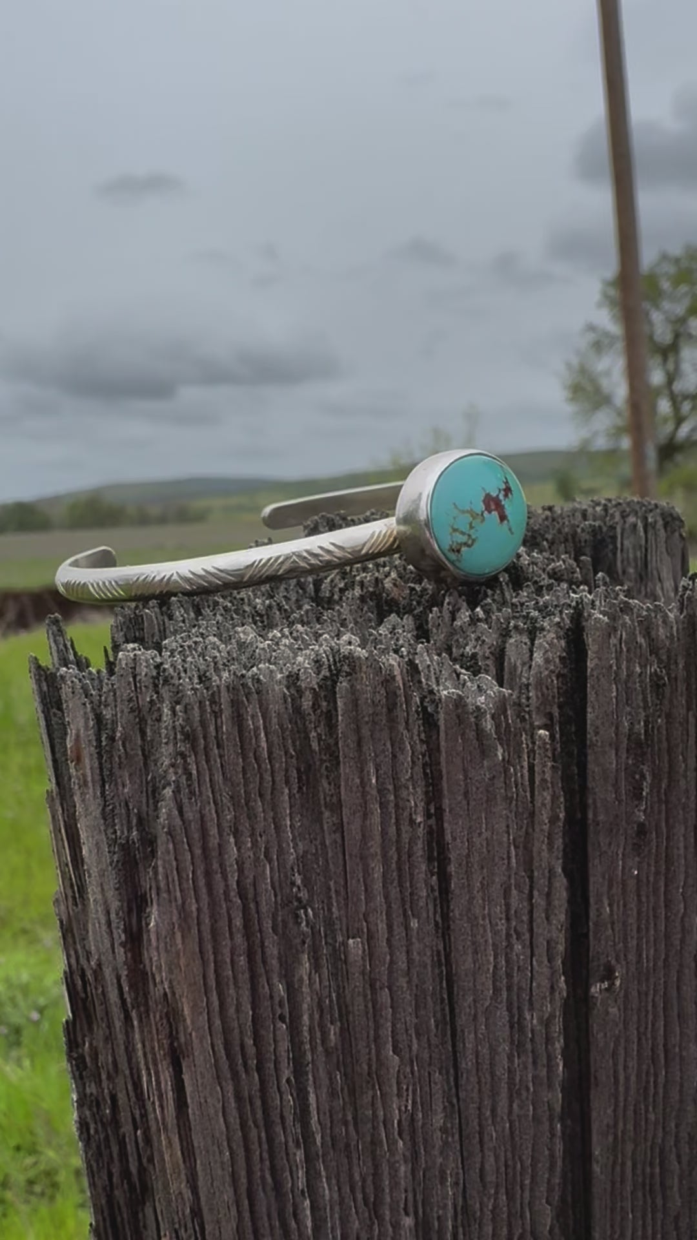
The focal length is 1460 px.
The real-world width of the turquoise stone at x=477, y=515 is close to 1.9 cm.
To grasp the silver bezel setting at x=421, y=516, the gripper must open about 1.8 cm.
A straight line from the silver bezel setting at x=421, y=516 to the turquoise stone at x=477, y=515 would be 0.9 cm long.
